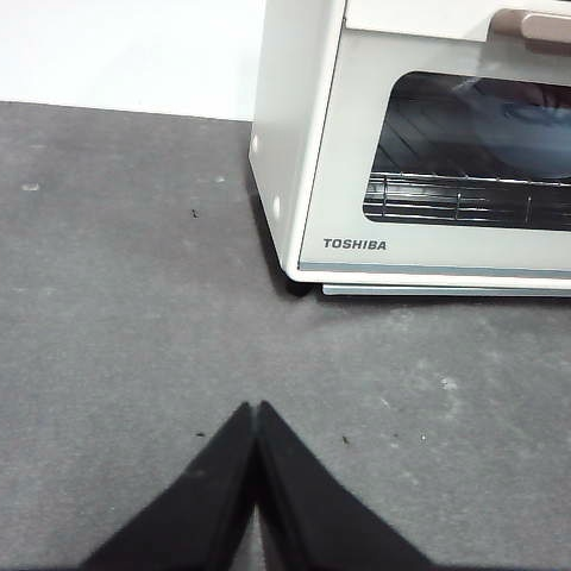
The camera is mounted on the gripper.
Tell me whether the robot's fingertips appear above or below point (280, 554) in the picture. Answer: Above.
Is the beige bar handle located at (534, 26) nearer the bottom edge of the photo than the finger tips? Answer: No.
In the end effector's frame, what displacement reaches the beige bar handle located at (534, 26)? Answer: Right by 0.128 m, then up by 0.096 m, then forward by 0.172 m.
